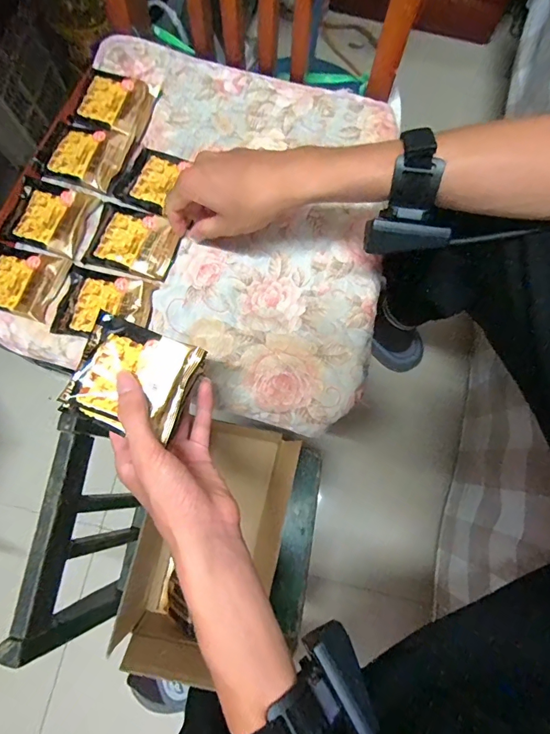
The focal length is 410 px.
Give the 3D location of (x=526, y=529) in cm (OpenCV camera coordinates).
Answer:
(32.5, 21.0, 52.8)

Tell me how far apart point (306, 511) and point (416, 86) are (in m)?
1.295

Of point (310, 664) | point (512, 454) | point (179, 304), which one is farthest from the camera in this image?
point (512, 454)

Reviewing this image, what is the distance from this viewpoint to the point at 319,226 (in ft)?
1.565

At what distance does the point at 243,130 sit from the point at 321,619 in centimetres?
80.2

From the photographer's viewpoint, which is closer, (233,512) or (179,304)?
(233,512)

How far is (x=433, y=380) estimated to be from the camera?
89.2 cm

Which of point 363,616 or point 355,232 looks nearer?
point 355,232

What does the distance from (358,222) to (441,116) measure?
3.686 feet

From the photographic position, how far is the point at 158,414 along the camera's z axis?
31.1 cm

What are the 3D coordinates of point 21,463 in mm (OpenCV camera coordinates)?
(-511, 195, 831)

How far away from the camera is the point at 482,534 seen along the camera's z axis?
628 millimetres

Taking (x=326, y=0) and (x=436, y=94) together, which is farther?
(x=436, y=94)

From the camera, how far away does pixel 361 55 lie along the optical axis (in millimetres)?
1112

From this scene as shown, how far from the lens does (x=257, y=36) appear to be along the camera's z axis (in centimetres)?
51.3

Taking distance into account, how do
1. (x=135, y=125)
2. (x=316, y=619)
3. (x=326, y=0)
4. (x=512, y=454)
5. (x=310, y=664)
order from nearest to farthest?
1. (x=310, y=664)
2. (x=135, y=125)
3. (x=512, y=454)
4. (x=316, y=619)
5. (x=326, y=0)

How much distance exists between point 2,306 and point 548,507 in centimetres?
66.0

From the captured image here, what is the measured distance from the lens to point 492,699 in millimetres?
384

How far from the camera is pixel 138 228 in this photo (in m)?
0.458

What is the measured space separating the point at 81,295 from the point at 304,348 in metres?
0.239

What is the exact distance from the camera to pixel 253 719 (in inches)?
9.53

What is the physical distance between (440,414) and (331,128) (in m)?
0.617

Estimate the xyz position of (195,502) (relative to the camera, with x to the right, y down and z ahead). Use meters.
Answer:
(-0.056, 0.095, 0.289)
